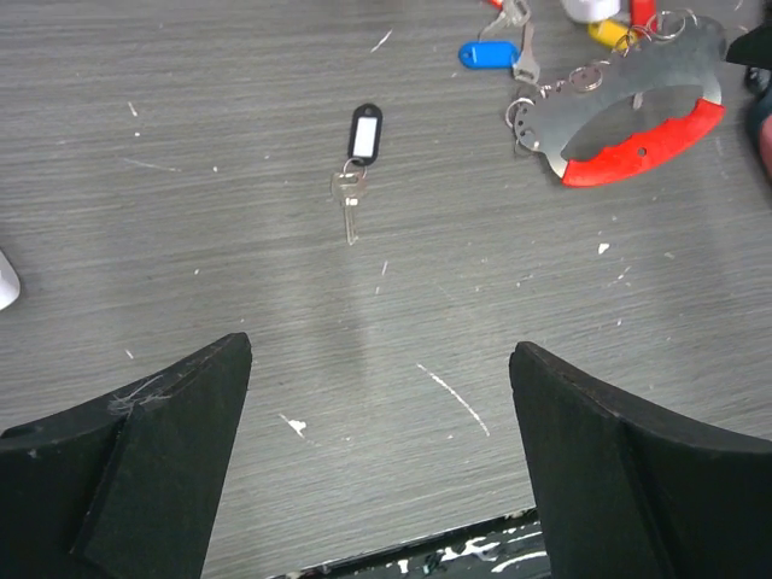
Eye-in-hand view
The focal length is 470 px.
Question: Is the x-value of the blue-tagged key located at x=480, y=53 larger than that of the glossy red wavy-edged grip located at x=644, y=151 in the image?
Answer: no

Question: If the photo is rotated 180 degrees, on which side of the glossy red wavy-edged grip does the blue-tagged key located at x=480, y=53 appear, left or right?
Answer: right

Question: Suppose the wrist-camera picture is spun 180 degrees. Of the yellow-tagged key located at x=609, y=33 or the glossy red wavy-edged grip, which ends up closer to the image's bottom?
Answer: the yellow-tagged key

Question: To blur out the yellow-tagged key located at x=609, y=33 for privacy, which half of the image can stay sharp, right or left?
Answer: left

